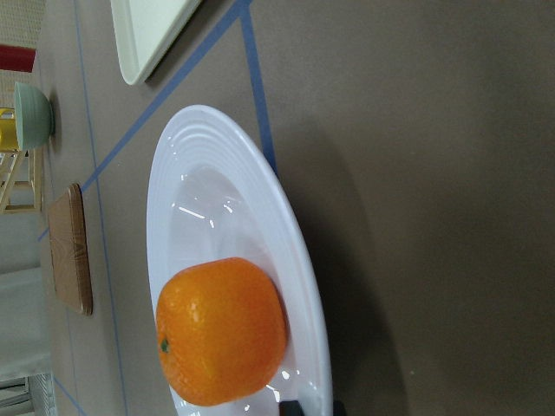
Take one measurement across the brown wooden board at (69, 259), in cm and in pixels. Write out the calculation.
Actual size ≈ 19.9 cm
Edge pixels: (63, 194), (75, 310)
Size in pixels = sqrt((75 - 63)^2 + (310 - 194)^2) = 117 px
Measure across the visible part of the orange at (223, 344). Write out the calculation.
Actual size ≈ 6.2 cm
Edge pixels: (202, 264), (238, 397)
Size in pixels = sqrt((238 - 202)^2 + (397 - 264)^2) = 138 px
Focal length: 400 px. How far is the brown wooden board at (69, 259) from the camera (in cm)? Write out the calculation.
Distance = focal length * actual size / size in pixels = 400 * 19.9 / 117 = 68.0 cm
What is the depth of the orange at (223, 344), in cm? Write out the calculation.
Distance = focal length * actual size / size in pixels = 400 * 6.2 / 138 = 18.0 cm
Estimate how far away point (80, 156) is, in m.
0.624
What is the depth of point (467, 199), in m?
0.135
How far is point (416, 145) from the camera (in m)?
0.149
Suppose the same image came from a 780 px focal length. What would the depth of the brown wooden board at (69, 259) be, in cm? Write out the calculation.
Distance = focal length * actual size / size in pixels = 780 * 19.9 / 117 = 132.7 cm
